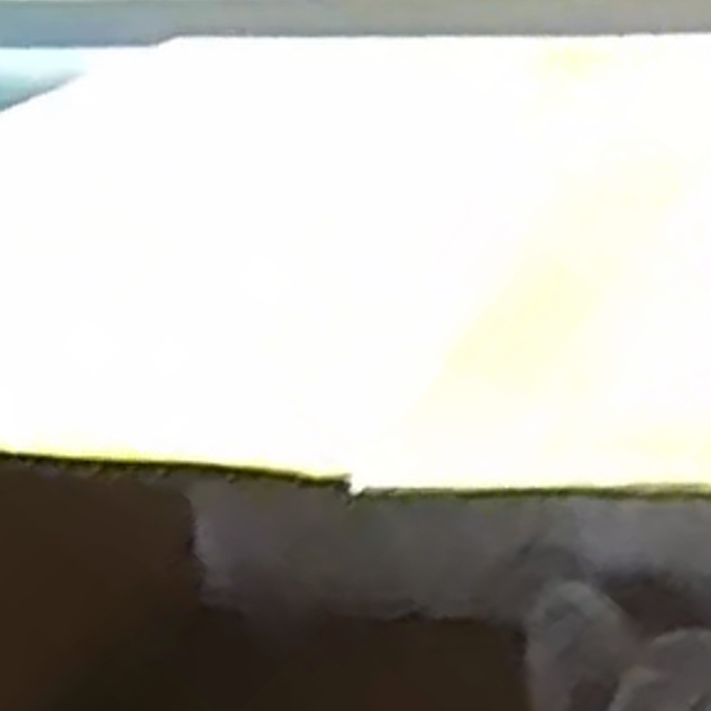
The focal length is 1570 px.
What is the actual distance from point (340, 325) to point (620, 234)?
0.20 m

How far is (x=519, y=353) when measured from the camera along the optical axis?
39.90 inches

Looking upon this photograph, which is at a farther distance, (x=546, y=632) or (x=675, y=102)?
(x=675, y=102)

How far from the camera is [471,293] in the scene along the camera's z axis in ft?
3.23

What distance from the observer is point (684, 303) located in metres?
1.04

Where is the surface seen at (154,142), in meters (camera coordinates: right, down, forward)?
(-0.098, -0.105, 0.787)

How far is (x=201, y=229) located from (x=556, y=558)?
12.95 inches

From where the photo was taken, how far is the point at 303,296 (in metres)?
0.91

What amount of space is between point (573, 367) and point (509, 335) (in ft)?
0.19

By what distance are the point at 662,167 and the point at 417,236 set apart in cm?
17.0

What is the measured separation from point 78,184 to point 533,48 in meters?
0.30

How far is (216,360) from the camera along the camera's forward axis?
34.62 inches

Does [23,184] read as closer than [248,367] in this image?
Yes

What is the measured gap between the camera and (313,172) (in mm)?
879

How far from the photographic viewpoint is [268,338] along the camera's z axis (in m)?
0.90

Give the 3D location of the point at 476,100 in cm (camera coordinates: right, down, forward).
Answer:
(7.1, -14.8, 91.5)

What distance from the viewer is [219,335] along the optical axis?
2.868 feet

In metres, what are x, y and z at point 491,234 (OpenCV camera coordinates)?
(0.084, -0.075, 0.972)

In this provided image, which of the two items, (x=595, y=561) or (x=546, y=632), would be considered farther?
(x=595, y=561)

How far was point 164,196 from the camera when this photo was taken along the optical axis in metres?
0.81

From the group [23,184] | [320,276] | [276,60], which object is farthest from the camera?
[320,276]

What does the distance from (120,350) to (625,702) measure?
31.4cm

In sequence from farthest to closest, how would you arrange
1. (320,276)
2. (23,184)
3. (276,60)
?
(320,276), (276,60), (23,184)
